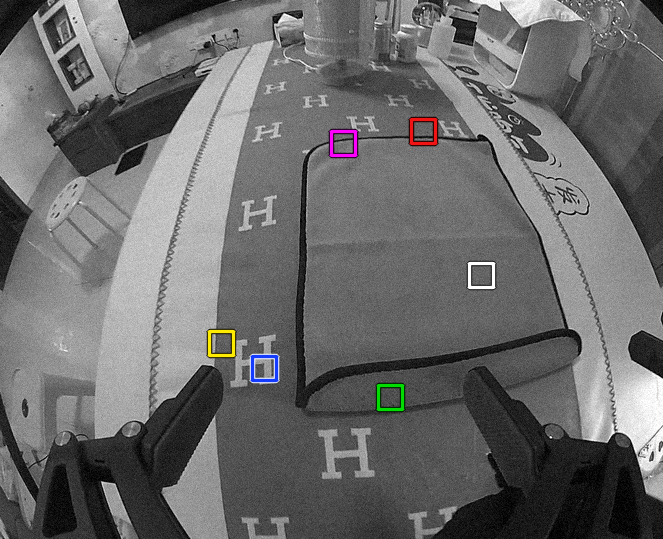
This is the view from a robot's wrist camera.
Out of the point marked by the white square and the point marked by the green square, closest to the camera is the point marked by the green square.
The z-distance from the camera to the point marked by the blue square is 9.6 inches.
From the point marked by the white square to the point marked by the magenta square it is 9.9 inches.
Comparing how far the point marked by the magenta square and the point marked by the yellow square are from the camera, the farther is the point marked by the magenta square.
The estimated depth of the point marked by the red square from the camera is 15.7 inches.
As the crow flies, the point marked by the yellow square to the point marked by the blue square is 2.0 inches.
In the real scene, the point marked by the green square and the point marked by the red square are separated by 15.1 inches, point to point.
